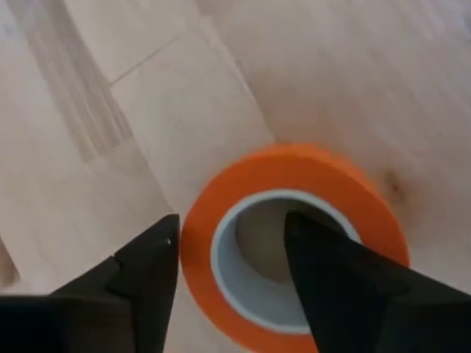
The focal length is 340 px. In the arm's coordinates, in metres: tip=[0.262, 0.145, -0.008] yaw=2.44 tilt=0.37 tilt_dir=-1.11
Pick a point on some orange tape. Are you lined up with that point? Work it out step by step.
Orange tape: pixel (201, 235)
Going straight down, the gripper lands at: (231, 225)
Gap right in the picture ≈ -0.002 m
Gap up in the picture ≈ 0.004 m
Picture right, in the arm's axes = (cos(yaw), sin(yaw)) = (cos(2.44), sin(2.44)) = (-0.764, 0.645)
Picture up, in the arm's axes = (-sin(yaw), cos(yaw)) = (-0.645, -0.764)
Move = gap right × picture right + gap up × picture up = -0.002 × (-0.764, 0.645) + 0.004 × (-0.645, -0.764) = (-0.001, -0.004) m
Goal = tip + move = (0.262, 0.145) + (-0.001, -0.004) = (0.261, 0.141) m
Length of the move = √((-0.001)² + (-0.004)²) = 0.004 m
Lined up (within 0.02 m)? 0.004 < 0.02, so yes
